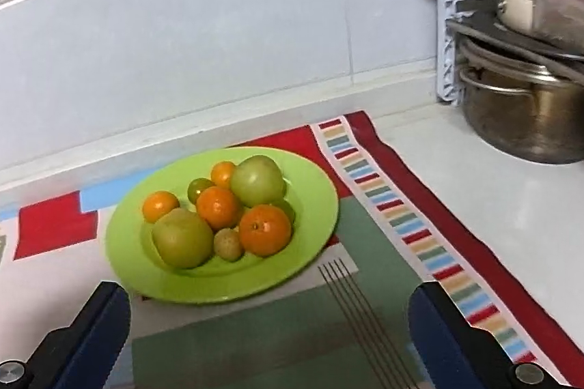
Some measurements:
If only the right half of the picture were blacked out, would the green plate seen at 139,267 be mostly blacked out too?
no
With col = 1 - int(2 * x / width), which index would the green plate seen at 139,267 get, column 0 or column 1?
column 1
